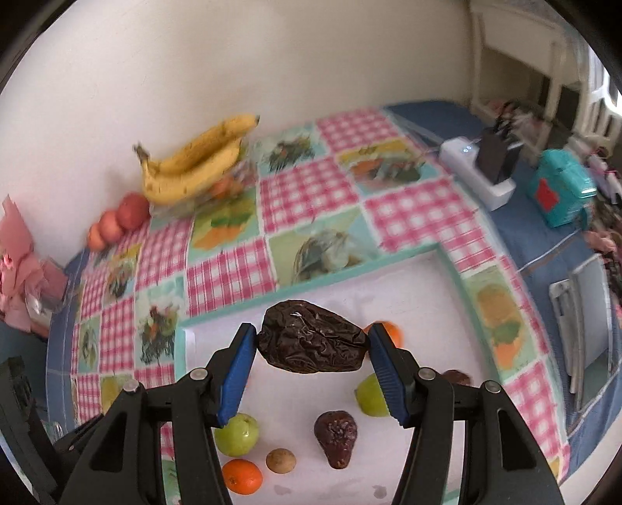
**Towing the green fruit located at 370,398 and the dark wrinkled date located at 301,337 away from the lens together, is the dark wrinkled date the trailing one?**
yes

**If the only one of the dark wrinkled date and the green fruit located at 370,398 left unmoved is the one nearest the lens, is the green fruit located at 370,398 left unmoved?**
no

